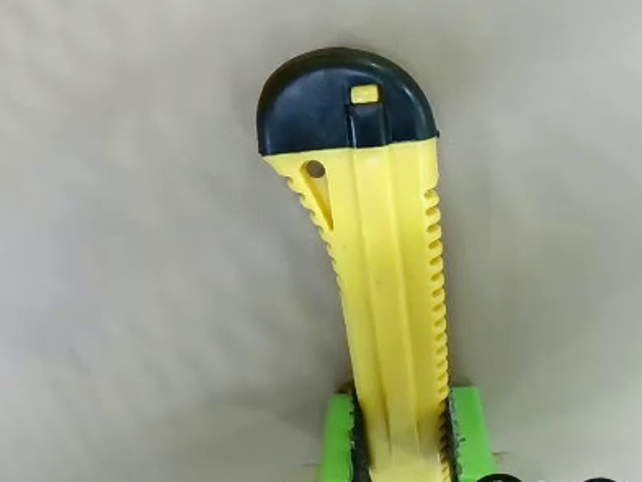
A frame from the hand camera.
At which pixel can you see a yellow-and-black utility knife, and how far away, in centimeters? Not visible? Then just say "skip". (387, 296), 12.3 cm
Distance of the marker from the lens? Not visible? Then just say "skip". skip
